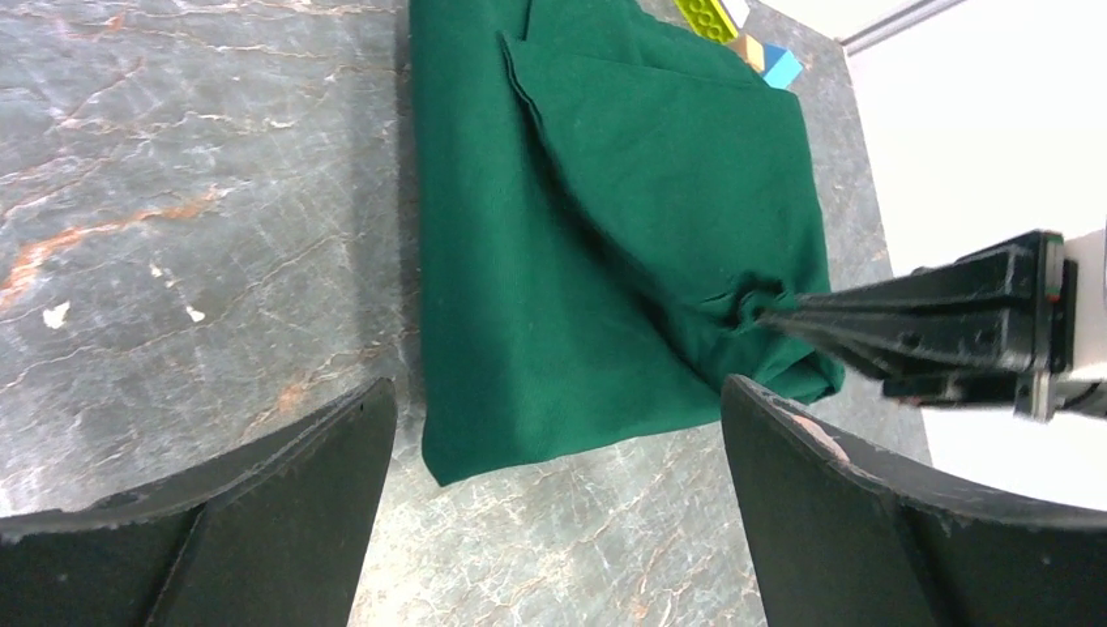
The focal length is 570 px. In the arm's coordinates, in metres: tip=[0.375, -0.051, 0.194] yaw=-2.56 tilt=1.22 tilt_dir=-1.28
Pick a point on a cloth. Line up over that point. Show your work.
Cloth: pixel (563, 120)
Where the gripper would land: (338, 420)
Offset right in the picture ≈ 0.090 m
Offset up in the picture ≈ 0.170 m
Picture right, in the arm's axes = (cos(yaw), sin(yaw)) = (cos(-2.56), sin(-2.56)) = (-0.836, -0.549)
Picture up, in the arm's axes = (-sin(yaw), cos(yaw)) = (0.549, -0.836)
Move = offset right × picture right + offset up × picture up = 0.090 × (-0.836, -0.549) + 0.170 × (0.549, -0.836) = (0.018, -0.192) m
New position = tip + move = (0.375, -0.051) + (0.018, -0.192) = (0.393, -0.243) m
Distance to move = √(0.018² + (-0.192)²) = 0.193 m
Lined up before moving (within 0.02 m)? 0.193 ≥ 0.02, so no
